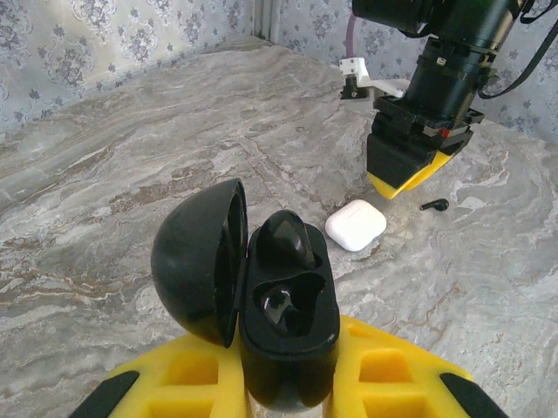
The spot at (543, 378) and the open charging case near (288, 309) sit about 0.296 m from each other.
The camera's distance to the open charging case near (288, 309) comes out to 0.072 m.
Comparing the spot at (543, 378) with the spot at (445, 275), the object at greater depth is the spot at (445, 275).
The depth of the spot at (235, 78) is 0.557 m.
